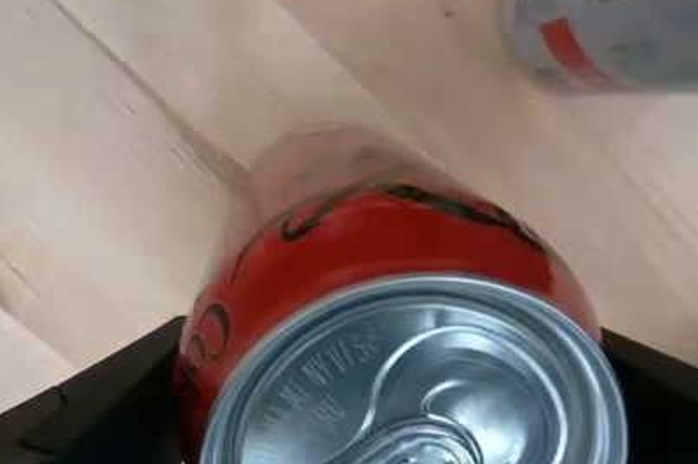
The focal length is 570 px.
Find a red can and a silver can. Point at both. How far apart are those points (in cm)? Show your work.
Red can: at (355, 217), depth ~ 7.7 cm
Silver can: at (416, 429), depth ~ 7.1 cm
Gap in the image plane ~ 2.8 cm
Depth gap = 7.7 - 7.1 = 0.6 cm
Distance = sqrt(gap in the image plane**2 + depth gap**2) = sqrt(2.8**2 + 0.6**2) = 2.9 cm
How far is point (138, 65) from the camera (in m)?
0.175
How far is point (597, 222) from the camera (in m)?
0.187
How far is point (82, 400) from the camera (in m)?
0.070
